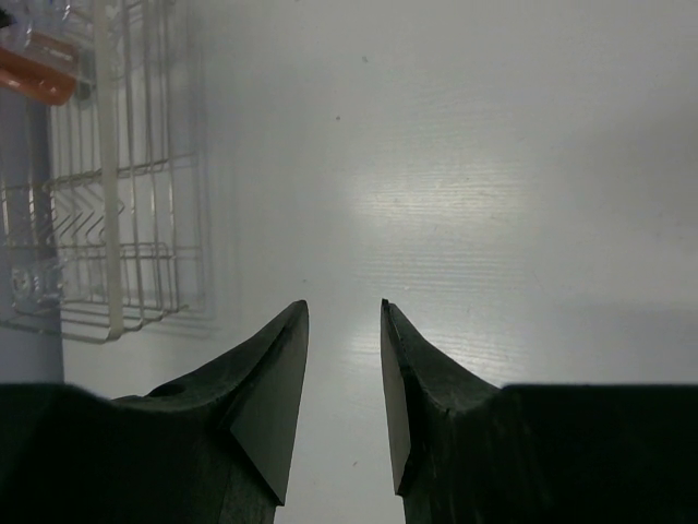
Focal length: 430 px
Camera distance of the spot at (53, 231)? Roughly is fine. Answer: ~68 centimetres.
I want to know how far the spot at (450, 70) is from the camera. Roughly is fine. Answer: ~34 centimetres.
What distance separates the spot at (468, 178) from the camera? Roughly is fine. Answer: ~33 centimetres.
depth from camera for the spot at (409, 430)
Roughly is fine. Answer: ~7 centimetres.
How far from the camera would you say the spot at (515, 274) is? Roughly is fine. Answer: ~32 centimetres.
